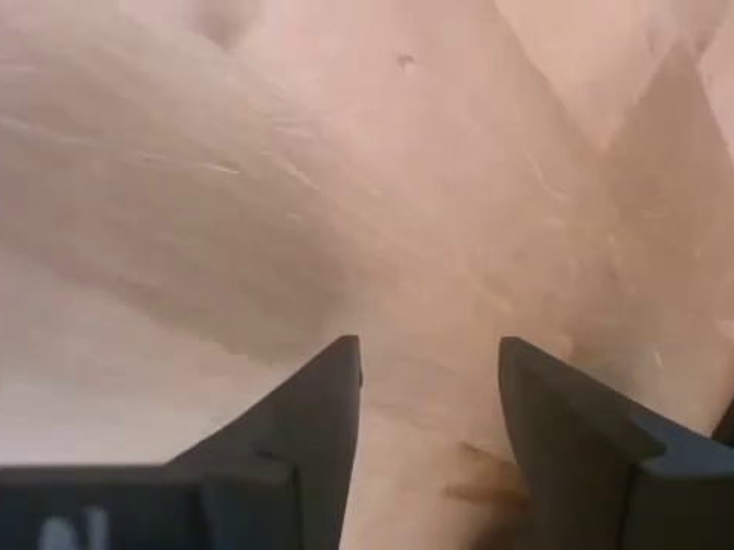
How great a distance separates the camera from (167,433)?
0.111 meters

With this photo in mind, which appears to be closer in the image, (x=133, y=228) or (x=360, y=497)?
(x=133, y=228)

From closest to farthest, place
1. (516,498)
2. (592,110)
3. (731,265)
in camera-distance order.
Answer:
(592,110)
(516,498)
(731,265)

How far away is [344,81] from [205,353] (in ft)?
0.214

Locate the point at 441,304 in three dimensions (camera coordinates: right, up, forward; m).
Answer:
(0.021, -0.008, 0.139)

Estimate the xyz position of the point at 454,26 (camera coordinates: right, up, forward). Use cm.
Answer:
(2.0, 5.7, 11.3)

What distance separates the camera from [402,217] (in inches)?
4.85

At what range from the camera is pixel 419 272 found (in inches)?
5.18

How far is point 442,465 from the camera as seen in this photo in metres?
0.163

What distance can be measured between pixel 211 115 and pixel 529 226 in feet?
0.312

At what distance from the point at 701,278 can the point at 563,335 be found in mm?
88

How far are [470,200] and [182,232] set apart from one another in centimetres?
7.3

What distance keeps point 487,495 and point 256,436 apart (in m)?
0.145

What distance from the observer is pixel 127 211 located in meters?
0.093

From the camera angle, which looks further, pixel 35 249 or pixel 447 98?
pixel 447 98

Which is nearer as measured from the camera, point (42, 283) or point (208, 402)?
point (42, 283)

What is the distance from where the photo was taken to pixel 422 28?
0.359ft

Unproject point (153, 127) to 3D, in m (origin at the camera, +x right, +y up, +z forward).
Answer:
(-0.038, 0.026, 0.091)

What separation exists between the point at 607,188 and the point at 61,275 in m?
0.153

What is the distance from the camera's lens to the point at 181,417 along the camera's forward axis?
11.1cm

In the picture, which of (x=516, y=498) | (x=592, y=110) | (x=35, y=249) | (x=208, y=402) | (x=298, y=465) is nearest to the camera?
(x=298, y=465)

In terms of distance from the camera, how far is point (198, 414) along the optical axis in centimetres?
11.3

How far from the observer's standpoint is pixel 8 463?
0.099 meters
